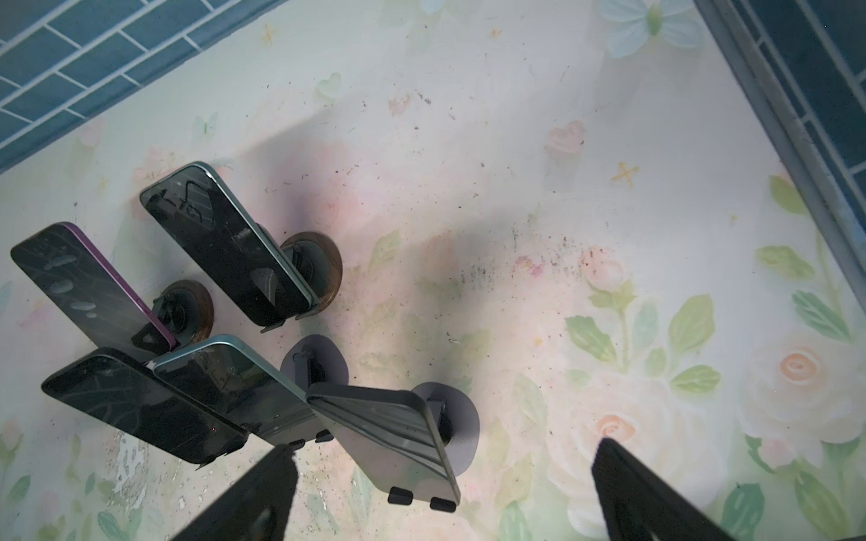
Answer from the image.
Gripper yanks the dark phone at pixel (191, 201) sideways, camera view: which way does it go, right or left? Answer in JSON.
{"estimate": "right"}

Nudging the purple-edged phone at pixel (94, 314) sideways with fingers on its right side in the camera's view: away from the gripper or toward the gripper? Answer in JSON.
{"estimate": "away from the gripper"}

